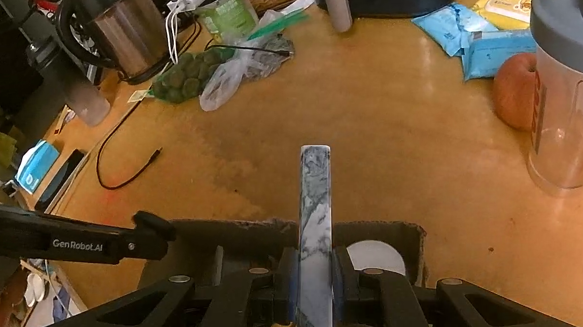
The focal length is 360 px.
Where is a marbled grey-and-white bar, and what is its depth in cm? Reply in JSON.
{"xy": [315, 220], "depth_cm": 13.6}
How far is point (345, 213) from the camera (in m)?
0.35
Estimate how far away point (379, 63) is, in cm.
46.5
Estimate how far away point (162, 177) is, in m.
0.47
